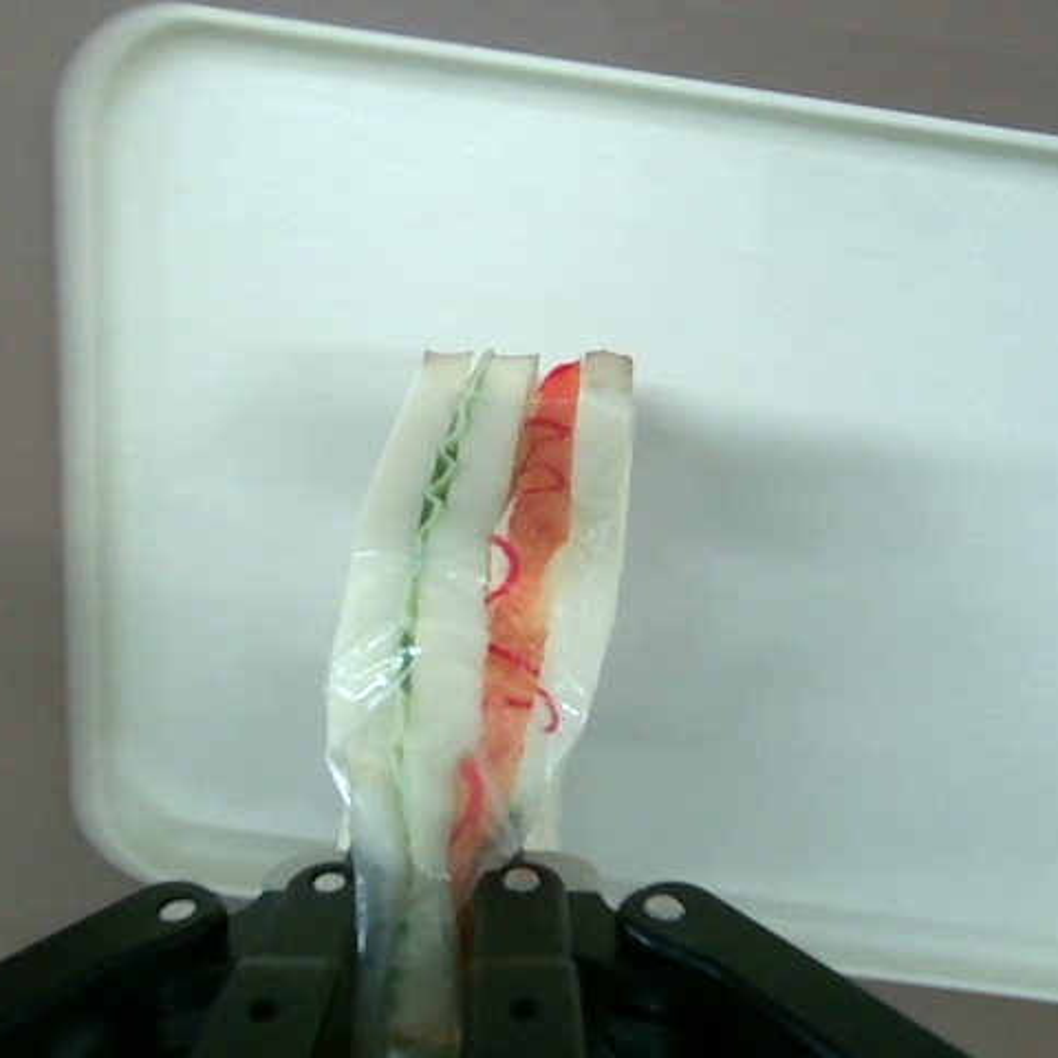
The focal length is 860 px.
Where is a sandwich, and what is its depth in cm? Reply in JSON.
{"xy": [483, 640], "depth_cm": 12.2}
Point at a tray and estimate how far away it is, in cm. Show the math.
Pixel: (862, 397)
Opposite edges: (591, 859), (691, 83)
Size in pixels = sqrt((691 - 591)^2 + (859 - 83)^2) = 782 px
True size ≈ 24.1 cm
Depth = focal length * true size / size in pixels = 860 * 24.1 / 782 = 26.5 cm
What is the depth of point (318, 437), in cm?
25.2
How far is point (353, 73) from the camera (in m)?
0.222
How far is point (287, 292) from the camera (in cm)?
24.0
